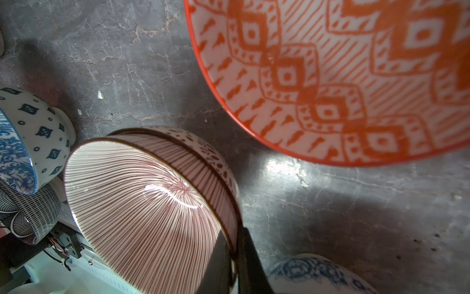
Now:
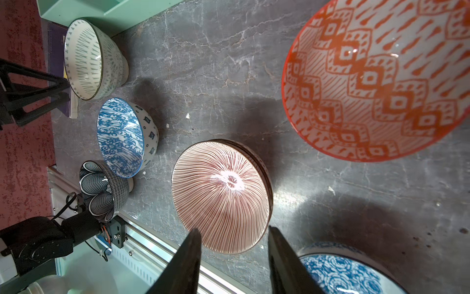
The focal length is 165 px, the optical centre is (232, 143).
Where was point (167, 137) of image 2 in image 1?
[84, 128]
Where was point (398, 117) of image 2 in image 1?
[422, 65]
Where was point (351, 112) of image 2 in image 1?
[333, 63]
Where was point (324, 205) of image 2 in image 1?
[297, 205]
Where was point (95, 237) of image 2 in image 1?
[51, 248]
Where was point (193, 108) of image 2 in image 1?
[103, 82]
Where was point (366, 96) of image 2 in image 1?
[360, 30]
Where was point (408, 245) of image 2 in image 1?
[406, 249]
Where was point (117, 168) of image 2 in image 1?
[17, 182]
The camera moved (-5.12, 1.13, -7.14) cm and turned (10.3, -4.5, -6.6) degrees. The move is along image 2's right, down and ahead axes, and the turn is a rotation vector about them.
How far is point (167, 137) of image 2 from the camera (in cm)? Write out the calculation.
Same point in image 1: (84, 128)
Lens distortion: small
Without the rotation = (84, 128) rotated by (-10.3, 4.5, 6.6) degrees = (108, 143)
Disparity in x = 108 − 167 = -59 px
Pixels from centre = 108 − 232 = -124 px
Depth = (focal length × move right − pixels from centre × move ahead) / disparity = (165 × (-5.12) − (-124) × (-7.14)) / (-59) = (-844.8 − 885.36) / (-59) = -1730.16 / (-59) = 29.3 cm
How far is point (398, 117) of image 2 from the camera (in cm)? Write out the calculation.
Same point in image 1: (422, 65)
Lens distortion: small, but non-square pixels can throw off triangulation
Depth ≈ 13.9 cm
